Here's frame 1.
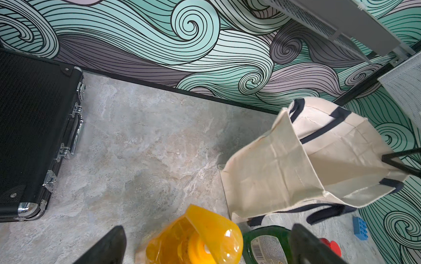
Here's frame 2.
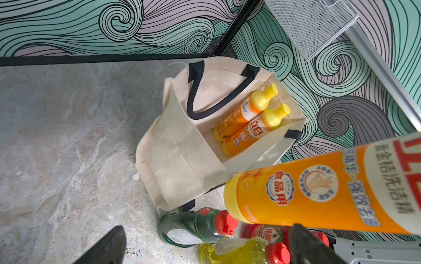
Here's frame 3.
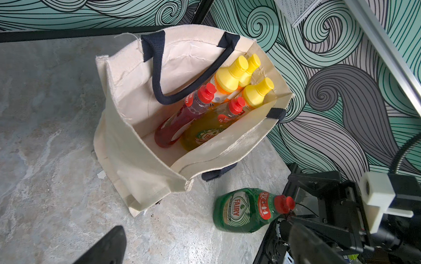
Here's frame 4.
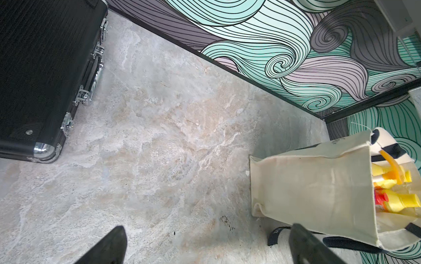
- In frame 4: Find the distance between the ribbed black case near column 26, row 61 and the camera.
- 22.6 cm
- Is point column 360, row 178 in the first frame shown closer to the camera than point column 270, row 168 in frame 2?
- no
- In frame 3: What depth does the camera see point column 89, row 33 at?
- 44.5 cm
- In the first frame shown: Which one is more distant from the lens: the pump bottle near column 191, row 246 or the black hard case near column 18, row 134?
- the black hard case
